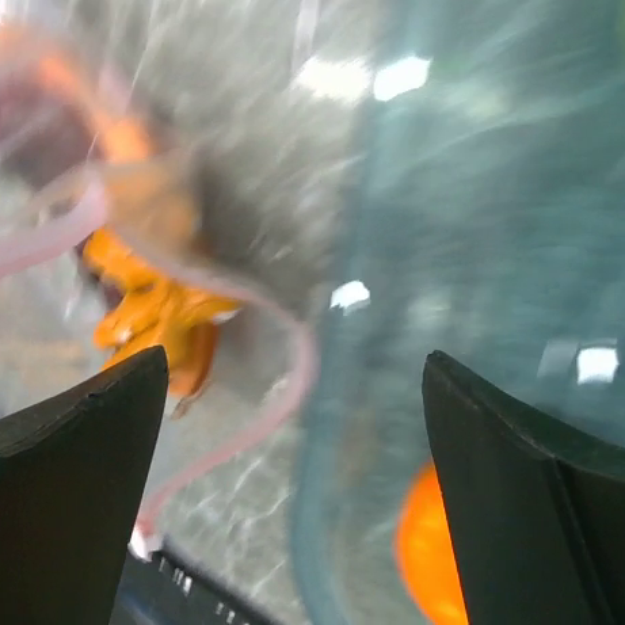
1. Please say whether the round orange toy fruit lies to the right of the robot's hand.
yes
2. In this picture, how far from the camera is the round orange toy fruit? (Unit: mm)
222mm
